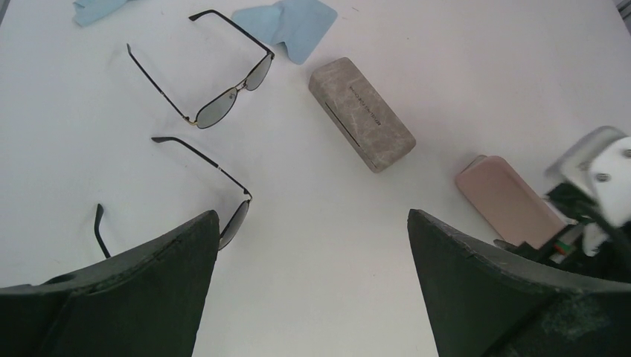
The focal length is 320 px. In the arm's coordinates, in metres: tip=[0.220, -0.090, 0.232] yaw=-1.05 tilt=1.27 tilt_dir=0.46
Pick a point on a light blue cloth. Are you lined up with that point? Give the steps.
Light blue cloth: at (295, 21)
Where the gripper would land if it went straight down: (272, 270)
Gap right in the picture ≈ 0.014 m
Gap up in the picture ≈ 0.366 m
Picture right, in the arm's axes = (cos(yaw), sin(yaw)) = (cos(-1.05), sin(-1.05)) = (0.498, -0.867)
Picture up, in the arm's axes = (-sin(yaw), cos(yaw)) = (0.867, 0.498)
Move = gap right × picture right + gap up × picture up = 0.014 × (0.498, -0.867) + 0.366 × (0.867, 0.498) = (0.324, 0.170) m
New position = tip + move = (0.220, -0.090) + (0.324, 0.170) = (0.544, 0.080) m
Length of the move = √(0.324² + 0.170²) = 0.366 m
Lined up (within 0.02 m)? 0.366 ≥ 0.02, so no
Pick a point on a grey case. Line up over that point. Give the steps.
Grey case: at (371, 126)
Where the gripper would land if it went straight down: (272, 270)
Gap right in the picture ≈ 0.115 m
Gap up in the picture ≈ 0.178 m
Picture right, in the arm's axes = (cos(yaw), sin(yaw)) = (cos(-1.05), sin(-1.05)) = (0.498, -0.867)
Picture up, in the arm's axes = (-sin(yaw), cos(yaw)) = (0.867, 0.498)
Move = gap right × picture right + gap up × picture up = 0.115 × (0.498, -0.867) + 0.178 × (0.867, 0.498) = (0.212, -0.011) m
New position = tip + move = (0.220, -0.090) + (0.212, -0.011) = (0.432, -0.101) m
Length of the move = √(0.212² + (-0.011)²) = 0.212 m
Lined up to begin with (within 0.02 m)? 0.212 ≥ 0.02, so no
